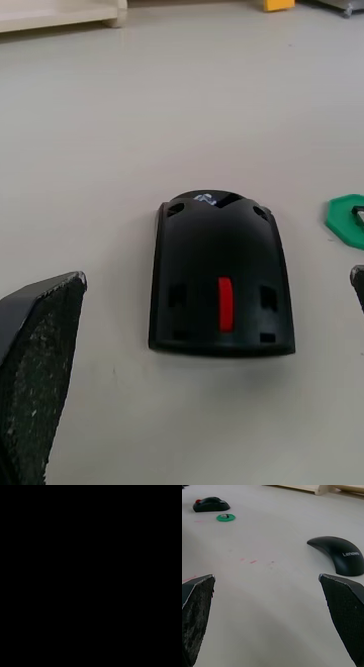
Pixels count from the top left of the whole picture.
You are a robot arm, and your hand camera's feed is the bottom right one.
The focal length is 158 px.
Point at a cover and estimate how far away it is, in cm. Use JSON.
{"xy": [339, 554], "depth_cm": 24.0}
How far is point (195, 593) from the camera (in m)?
0.070
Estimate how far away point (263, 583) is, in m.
0.226
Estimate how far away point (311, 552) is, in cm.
28.6
